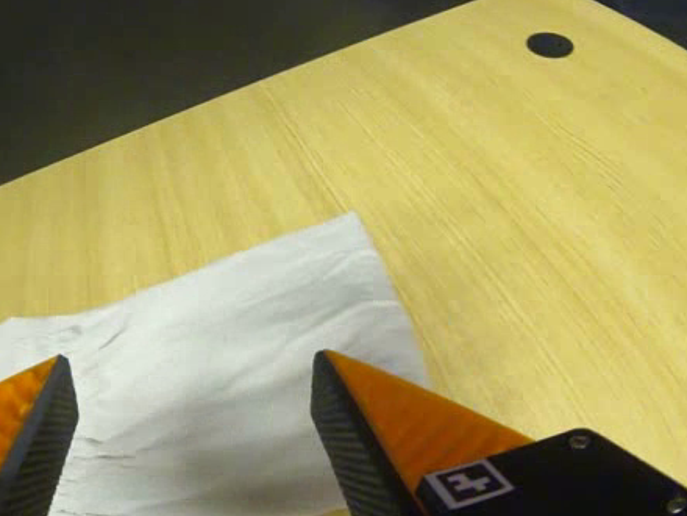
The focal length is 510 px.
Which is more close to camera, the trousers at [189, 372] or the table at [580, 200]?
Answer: It looks like the trousers is nearer.
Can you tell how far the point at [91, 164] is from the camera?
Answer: Estimated at 50.1 centimetres.
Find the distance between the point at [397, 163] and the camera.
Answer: Around 43.6 centimetres.
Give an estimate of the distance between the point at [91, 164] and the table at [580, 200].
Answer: 50.0 centimetres or so.
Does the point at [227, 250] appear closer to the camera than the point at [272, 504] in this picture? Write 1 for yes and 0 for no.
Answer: 0
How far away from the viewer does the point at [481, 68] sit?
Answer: It's about 48.9 centimetres away.
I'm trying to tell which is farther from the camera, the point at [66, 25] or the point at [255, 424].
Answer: The point at [66, 25] sits farther back.
